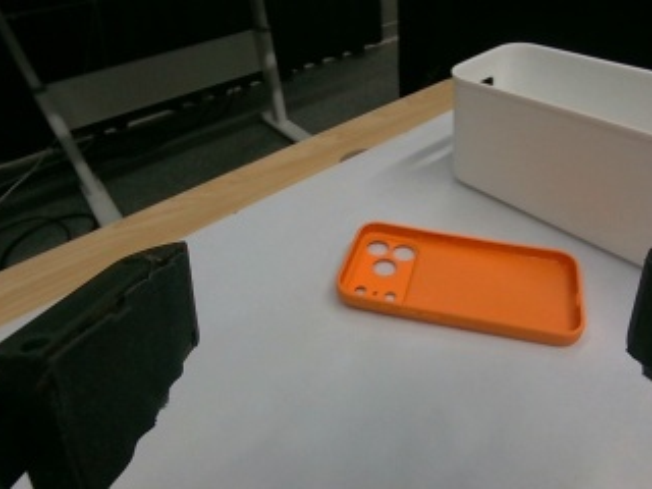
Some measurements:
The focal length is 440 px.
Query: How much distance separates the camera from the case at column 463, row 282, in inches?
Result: About 11.7in.
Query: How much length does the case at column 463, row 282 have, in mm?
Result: Somewhere around 156mm.
